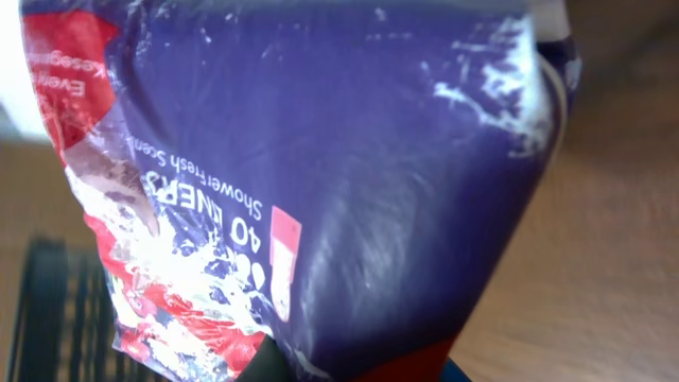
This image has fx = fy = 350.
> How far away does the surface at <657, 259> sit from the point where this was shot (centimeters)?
~17.1 cm.
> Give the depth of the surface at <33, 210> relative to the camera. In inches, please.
~28.6 in.
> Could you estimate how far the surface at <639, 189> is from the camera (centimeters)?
~17.8 cm.
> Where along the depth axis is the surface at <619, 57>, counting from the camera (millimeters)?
~190 mm.
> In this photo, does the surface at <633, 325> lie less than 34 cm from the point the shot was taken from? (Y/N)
Y.
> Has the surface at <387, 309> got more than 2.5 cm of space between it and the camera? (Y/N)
Y.
